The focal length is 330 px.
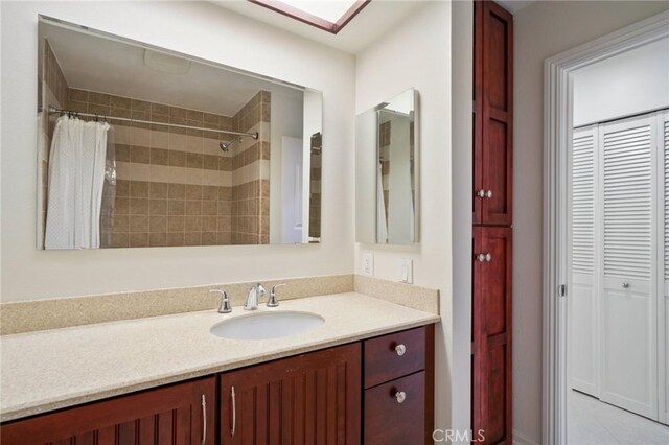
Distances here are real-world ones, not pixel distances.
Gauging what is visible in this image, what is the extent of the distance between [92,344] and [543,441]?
2077mm

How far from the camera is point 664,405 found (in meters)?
2.01

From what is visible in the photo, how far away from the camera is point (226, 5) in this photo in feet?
5.13

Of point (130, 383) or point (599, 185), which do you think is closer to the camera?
point (130, 383)

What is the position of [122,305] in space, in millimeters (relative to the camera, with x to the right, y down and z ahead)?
(-856, 336, 1351)

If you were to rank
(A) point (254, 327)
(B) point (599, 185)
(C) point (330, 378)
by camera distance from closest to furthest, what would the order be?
(C) point (330, 378), (A) point (254, 327), (B) point (599, 185)

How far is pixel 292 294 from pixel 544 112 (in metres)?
1.61

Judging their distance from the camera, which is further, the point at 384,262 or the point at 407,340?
the point at 384,262

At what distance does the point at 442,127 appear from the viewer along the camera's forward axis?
1.46 m

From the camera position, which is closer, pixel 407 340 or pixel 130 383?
pixel 130 383

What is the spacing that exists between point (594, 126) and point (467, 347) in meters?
1.98

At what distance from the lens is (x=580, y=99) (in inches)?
96.2

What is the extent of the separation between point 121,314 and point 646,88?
3.19 m

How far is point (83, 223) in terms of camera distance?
1.31m

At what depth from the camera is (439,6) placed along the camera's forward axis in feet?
4.82

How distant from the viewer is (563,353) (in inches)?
66.4

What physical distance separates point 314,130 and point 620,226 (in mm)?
2110

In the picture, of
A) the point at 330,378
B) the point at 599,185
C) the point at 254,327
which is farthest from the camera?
the point at 599,185

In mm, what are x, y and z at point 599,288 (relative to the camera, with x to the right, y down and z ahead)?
(1829, 458, 2305)

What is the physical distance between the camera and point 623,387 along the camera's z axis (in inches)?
85.9

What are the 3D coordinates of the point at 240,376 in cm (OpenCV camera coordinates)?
(-28, 47, 101)

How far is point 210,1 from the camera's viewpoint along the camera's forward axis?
153 centimetres

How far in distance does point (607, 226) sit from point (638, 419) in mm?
1219
